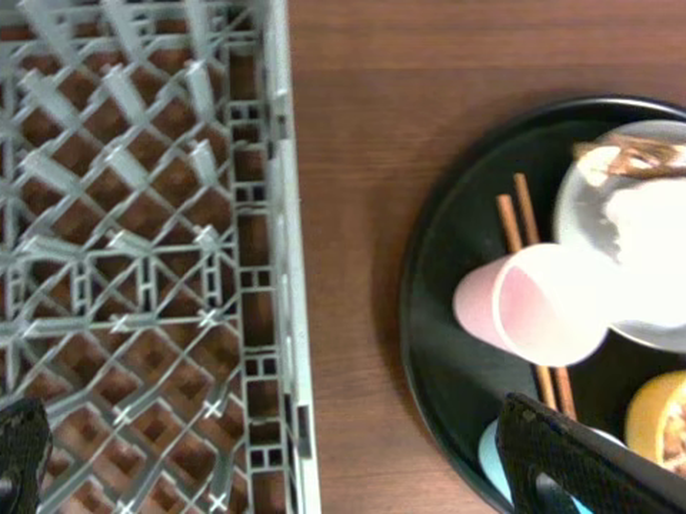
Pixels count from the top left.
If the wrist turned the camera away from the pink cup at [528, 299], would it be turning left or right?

left

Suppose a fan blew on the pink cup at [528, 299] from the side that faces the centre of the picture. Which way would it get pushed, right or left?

right

